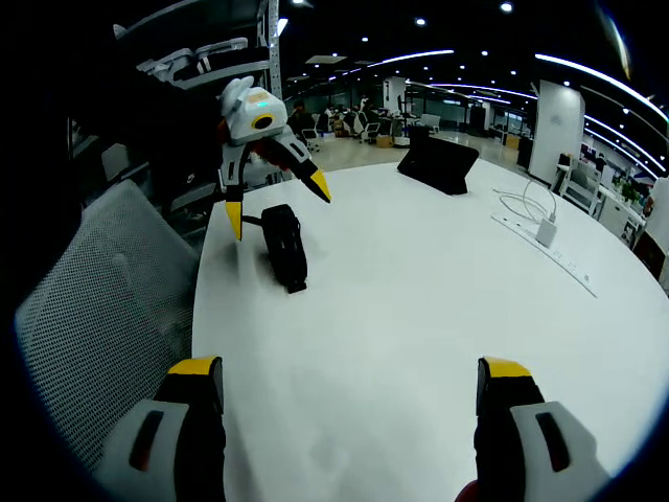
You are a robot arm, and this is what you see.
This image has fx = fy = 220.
How far off is the tape measure @ (284, 246) from whoever took this picture in m? Answer in JSON.
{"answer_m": 0.26}
What's the depth of the surface at (497, 261) in this frame in m? Answer in JSON.
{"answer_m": 0.29}
Looking at this photo, what's the depth of the surface at (395, 113) in m? Answer in JSON.
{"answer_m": 4.29}
Let me know the depth of the surface at (156, 294). Measure in m. Answer in JSON.
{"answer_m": 0.22}
